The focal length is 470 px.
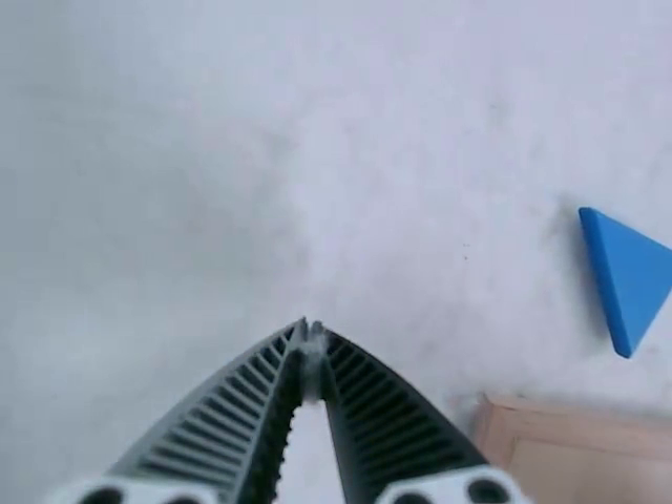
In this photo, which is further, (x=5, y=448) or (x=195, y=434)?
(x=5, y=448)

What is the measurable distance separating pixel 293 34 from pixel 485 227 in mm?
80

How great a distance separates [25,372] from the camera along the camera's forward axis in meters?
0.148

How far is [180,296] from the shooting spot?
0.479 feet

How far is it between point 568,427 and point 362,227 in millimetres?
92

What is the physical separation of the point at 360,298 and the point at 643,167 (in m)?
0.094

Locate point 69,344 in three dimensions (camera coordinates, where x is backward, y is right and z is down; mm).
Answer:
(-147, -82, 29)

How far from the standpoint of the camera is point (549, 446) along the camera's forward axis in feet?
0.502

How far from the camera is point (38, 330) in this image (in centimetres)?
14.7

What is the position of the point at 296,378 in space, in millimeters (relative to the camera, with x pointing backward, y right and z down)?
(-111, -9, 30)

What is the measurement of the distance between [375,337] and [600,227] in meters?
0.073

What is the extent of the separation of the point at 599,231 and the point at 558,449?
0.071 m

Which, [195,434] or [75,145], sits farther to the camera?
[75,145]

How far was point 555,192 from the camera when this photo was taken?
0.473 ft

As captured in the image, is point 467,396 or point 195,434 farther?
point 467,396

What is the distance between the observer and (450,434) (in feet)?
0.288

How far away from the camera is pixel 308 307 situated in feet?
0.483

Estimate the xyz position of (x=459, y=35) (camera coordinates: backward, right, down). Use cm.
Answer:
(-13.8, 3.6, -6.3)

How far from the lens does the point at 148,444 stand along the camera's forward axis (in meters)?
0.085

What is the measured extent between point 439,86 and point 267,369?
0.094m

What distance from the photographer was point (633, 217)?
146 millimetres
